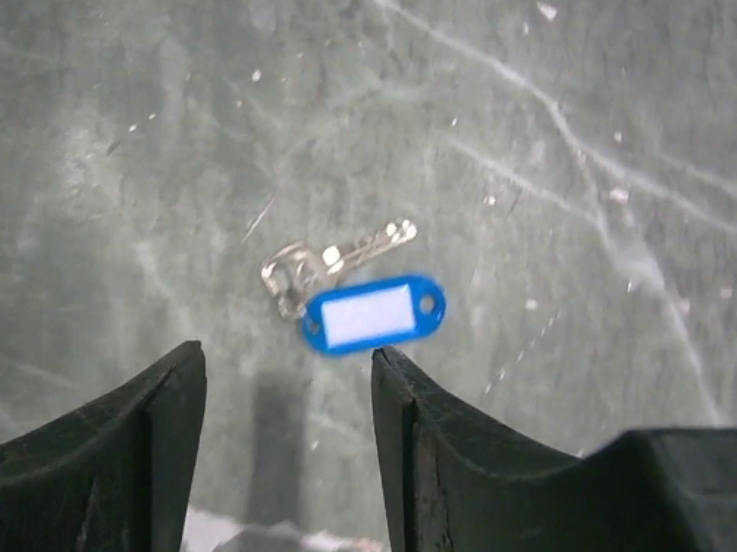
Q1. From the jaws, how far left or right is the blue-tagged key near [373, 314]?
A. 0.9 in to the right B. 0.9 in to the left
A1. A.

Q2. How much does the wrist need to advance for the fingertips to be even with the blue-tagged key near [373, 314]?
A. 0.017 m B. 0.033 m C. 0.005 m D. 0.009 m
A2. B.

